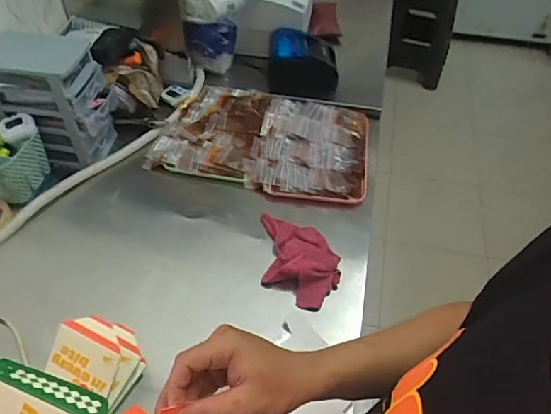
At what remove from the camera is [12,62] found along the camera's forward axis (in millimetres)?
964

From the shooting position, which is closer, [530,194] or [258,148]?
[258,148]

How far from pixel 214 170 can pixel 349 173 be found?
0.945ft

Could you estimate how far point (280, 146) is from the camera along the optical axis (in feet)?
3.506

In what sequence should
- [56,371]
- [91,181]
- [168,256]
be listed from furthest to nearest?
[91,181]
[168,256]
[56,371]

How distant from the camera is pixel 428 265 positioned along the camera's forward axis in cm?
183.4

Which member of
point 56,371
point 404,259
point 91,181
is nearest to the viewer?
point 56,371

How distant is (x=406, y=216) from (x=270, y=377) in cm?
162.0

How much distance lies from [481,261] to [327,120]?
1.079m

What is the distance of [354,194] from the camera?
3.263 ft

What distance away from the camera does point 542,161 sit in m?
2.033

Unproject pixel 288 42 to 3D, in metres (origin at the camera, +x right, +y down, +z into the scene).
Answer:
(0.032, -0.403, 1.178)

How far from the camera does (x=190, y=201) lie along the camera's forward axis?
1.004 metres

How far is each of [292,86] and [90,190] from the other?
0.558 meters

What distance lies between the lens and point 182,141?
1.084m

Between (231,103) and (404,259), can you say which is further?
(404,259)

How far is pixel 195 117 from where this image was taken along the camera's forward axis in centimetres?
115.4

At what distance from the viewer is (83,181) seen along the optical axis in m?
1.037

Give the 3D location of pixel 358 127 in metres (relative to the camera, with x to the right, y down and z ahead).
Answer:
(0.192, -0.182, 1.110)

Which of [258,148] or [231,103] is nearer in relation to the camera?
[258,148]

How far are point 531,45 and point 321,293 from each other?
227.8 cm

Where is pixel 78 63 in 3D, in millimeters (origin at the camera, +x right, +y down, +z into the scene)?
(-395, -288, 969)

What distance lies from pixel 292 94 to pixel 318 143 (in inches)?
9.39
